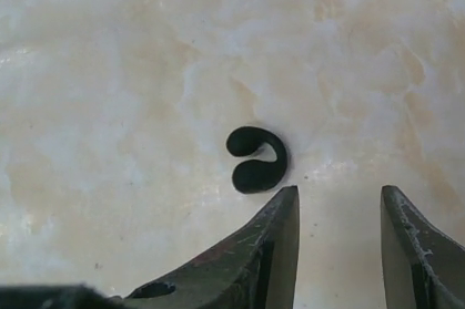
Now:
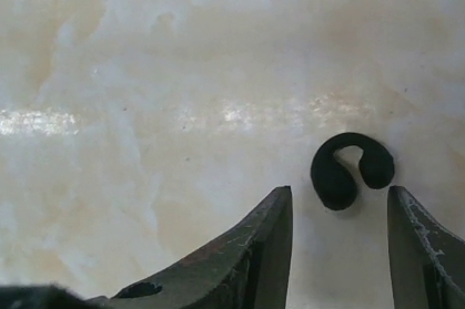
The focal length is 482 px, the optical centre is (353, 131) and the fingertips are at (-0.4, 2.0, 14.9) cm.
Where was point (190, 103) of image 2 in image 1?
[29, 82]
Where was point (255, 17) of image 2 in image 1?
[75, 6]
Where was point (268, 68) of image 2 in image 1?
[88, 44]
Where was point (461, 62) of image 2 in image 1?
[232, 13]
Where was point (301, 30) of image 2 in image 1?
[110, 10]
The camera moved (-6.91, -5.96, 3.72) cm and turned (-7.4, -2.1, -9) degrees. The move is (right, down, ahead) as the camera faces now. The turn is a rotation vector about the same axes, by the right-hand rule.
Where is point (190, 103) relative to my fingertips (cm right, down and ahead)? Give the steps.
Same point in image 1: (29, 82)
Lens distortion: small
With the camera's turn undone = (29, 82) rotated by (7.4, 2.1, 9) degrees = (62, -29)
Shift in y = -29 - 103 = -132 px
Pixels from centre = -29 - 131 = -160 px
Depth = (focal length · move down - pixels from centre · move ahead) / shift = (482 · (-5.96) - (-160) · 3.72) / (-132) = (-2872.72 - (-595.2)) / (-132) = -2277.52 / (-132) = 17.3 cm
Right of the camera = (x - centre x) · depth / focal length = (190 - 353) · 17.3 / 482 = -5.9 cm
Down from the camera = (y - centre y) · depth / focal length = (103 - 131) · 17.3 / 482 = -1.0 cm
From the fingertips = (right, down, depth) - fingertips = (-5.9, -1.0, 17.3) - (-0.4, 2.0, 14.9) = (-5.5, -3.0, 2.4) cm
Between the fingers? no
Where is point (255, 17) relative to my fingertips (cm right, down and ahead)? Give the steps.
Same point in image 1: (75, 6)
Lens distortion: small
With the camera's turn undone = (75, 6) rotated by (7.4, 2.1, 9) degrees = (114, -102)
Shift in x = 114 - 255 = -141 px
Pixels from centre = 114 - 353 = -239 px
Depth = (focal length · move right - pixels from centre · move ahead) / shift = (482 · (-6.91) - (-239) · 3.72) / (-141) = (-3330.62 - (-889.08)) / (-141) = -2441.54 / (-141) = 17.3 cm
Right of the camera = (x - centre x) · depth / focal length = (255 - 353) · 17.3 / 482 = -3.5 cm
Down from the camera = (y - centre y) · depth / focal length = (17 - 131) · 17.3 / 482 = -4.1 cm
From the fingertips = (right, down, depth) - fingertips = (-3.5, -4.1, 17.3) - (-0.4, 2.0, 14.9) = (-3.1, -6.1, 2.4) cm
Between the fingers? no
